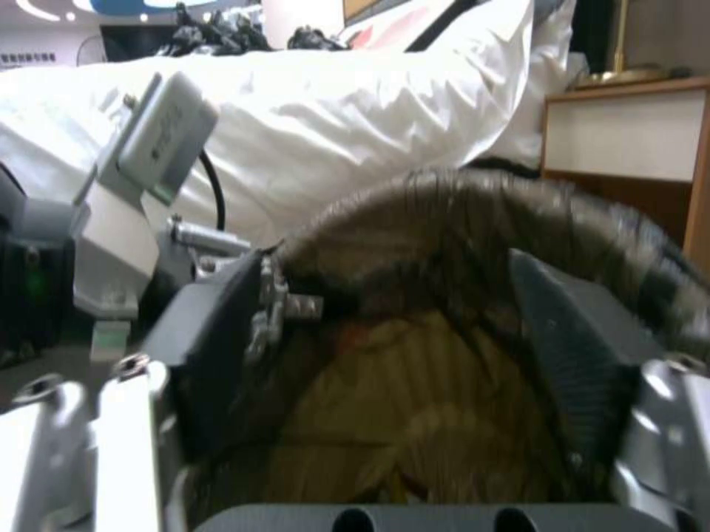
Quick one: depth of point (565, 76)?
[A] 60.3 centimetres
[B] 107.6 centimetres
B
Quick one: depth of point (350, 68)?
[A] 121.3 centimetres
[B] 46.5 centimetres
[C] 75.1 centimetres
C
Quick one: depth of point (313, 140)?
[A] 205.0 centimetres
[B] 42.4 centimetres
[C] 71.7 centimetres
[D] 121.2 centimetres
C
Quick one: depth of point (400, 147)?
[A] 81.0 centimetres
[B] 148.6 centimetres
A
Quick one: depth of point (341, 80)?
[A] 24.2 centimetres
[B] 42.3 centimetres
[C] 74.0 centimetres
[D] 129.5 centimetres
C
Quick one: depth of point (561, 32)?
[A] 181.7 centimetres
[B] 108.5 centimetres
B
